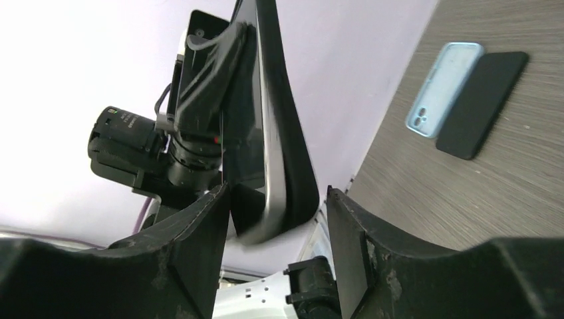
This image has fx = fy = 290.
Q1. Okay, and how long is the phone at 500,66? Measure in m.
A1. About 0.147 meters

Q2. How far from the camera would you say the phone at 500,66 is? Measure in m.
A2. About 0.374 meters

